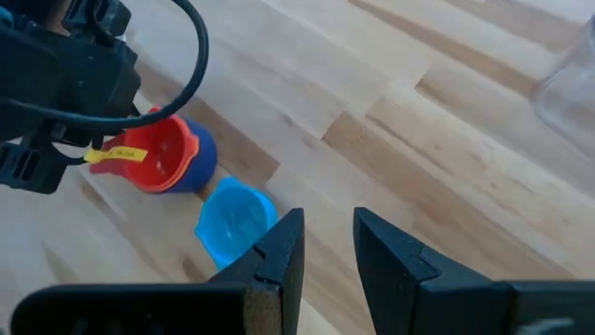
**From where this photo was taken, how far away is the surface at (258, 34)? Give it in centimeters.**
Approximately 34.4 centimeters.

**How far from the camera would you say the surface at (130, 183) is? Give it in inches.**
Approximately 14.5 inches.

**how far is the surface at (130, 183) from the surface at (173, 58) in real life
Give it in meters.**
Approximately 0.164 meters.

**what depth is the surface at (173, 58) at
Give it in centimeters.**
Approximately 37.5 centimeters.

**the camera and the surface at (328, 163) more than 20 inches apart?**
Nope.

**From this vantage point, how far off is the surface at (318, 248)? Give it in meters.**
Approximately 0.294 meters.

